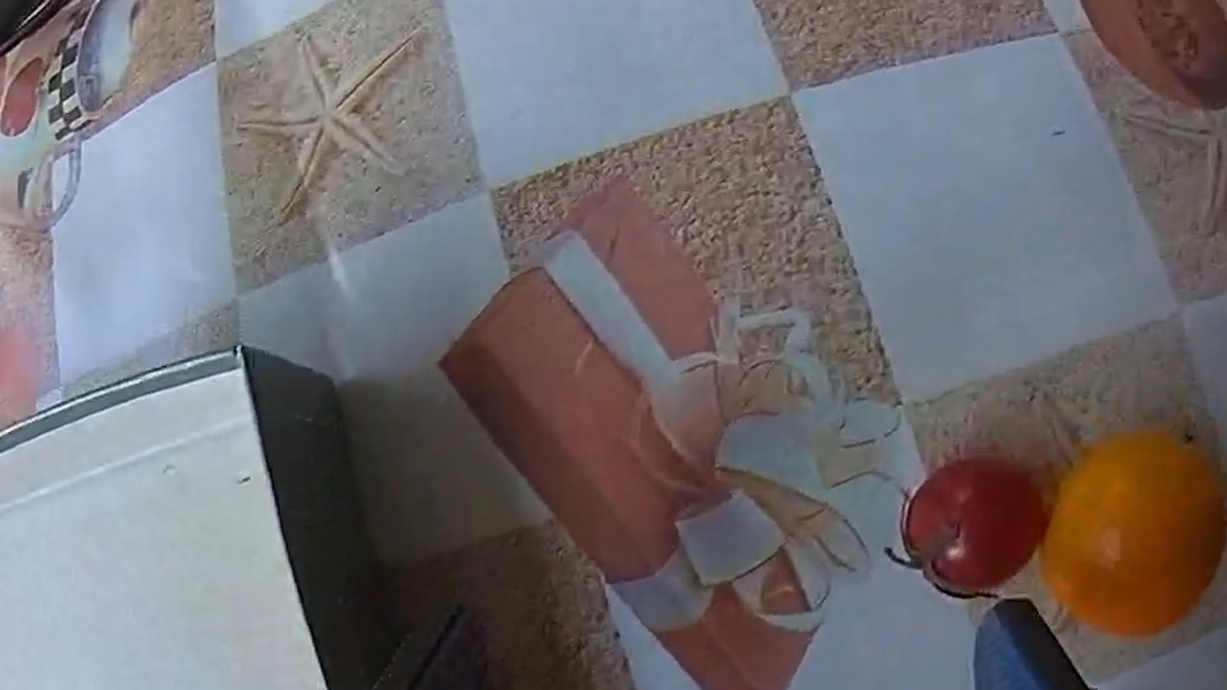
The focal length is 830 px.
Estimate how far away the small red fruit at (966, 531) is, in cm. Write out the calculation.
True size: about 2.4 cm
Edge pixels: (928, 577), (1020, 468)
Size in the image = sqrt((1020 - 928)^2 + (577 - 468)^2) = 143 px
Depth = focal length * true size / size in the image = 830 * 2.4 / 143 = 13.9 cm
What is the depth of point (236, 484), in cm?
15.0
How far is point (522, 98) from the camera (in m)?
0.158
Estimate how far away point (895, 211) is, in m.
0.155
